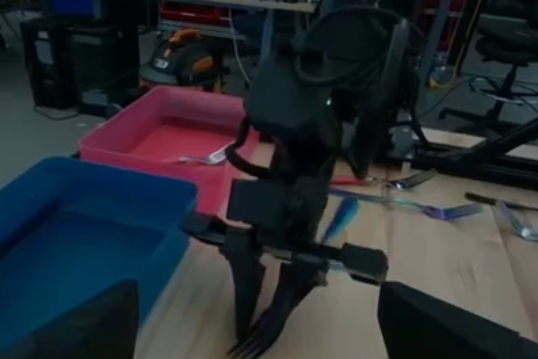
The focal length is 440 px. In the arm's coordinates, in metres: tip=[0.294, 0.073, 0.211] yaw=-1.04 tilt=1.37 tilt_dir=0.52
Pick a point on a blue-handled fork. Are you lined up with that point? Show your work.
Blue-handled fork: pixel (262, 325)
Spot straight below the gripper: below the picture
Error right in the picture ~ 0.027 m
Error up in the picture ~ 0.195 m
Picture right, in the arm's axes = (cos(yaw), sin(yaw)) = (cos(-1.04), sin(-1.04)) = (0.506, -0.862)
Picture up, in the arm's axes = (-sin(yaw), cos(yaw)) = (0.862, 0.506)
Move = error right * picture right + error up * picture up = 0.027 * (0.506, -0.862) + 0.195 * (0.862, 0.506) = (0.182, 0.075) m
New position = tip + move = (0.294, 0.073) + (0.182, 0.075) = (0.476, 0.148) m
Distance to move = sqrt(0.182**2 + 0.075**2) = 0.197 m
Lined up (within 0.02 m)? 0.197 >= 0.02, so no
